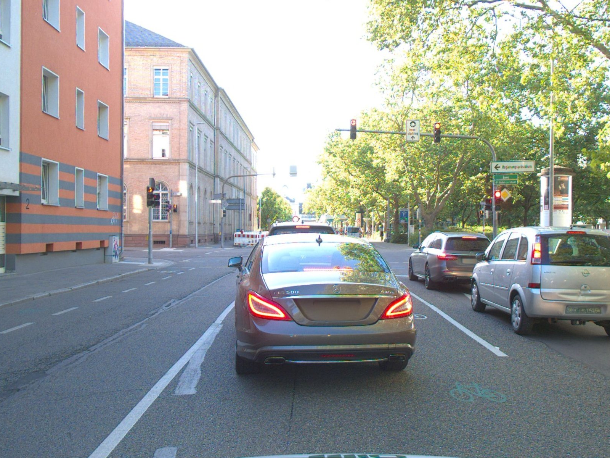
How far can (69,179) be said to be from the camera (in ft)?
71.0

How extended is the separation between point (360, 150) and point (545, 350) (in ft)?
195

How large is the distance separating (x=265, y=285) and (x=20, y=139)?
1483 centimetres

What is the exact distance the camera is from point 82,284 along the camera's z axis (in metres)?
16.9

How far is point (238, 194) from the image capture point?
71.7 meters

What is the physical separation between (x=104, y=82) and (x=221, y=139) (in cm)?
3382

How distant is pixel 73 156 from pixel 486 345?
58.4 ft

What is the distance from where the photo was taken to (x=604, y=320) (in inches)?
365

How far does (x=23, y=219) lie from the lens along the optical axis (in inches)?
716

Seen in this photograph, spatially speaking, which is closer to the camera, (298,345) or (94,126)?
(298,345)

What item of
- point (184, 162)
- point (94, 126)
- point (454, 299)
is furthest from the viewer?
point (184, 162)

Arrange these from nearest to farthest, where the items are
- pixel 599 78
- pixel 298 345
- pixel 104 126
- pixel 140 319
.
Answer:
pixel 298 345, pixel 140 319, pixel 599 78, pixel 104 126

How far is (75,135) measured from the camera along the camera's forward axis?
72.6ft

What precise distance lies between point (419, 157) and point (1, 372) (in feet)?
163

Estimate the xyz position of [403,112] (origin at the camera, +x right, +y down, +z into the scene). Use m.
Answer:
(7.70, -8.64, 47.64)

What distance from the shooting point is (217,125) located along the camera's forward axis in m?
56.9

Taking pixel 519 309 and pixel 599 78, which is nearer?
pixel 519 309

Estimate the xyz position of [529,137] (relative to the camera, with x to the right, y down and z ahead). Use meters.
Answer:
(20.20, -7.80, 54.76)

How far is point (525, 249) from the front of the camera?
377 inches

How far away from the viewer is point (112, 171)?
26218mm

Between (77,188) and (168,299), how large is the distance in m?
11.0

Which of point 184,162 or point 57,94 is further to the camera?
point 184,162

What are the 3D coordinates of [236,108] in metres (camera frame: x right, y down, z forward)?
(-7.20, -12.14, 65.34)
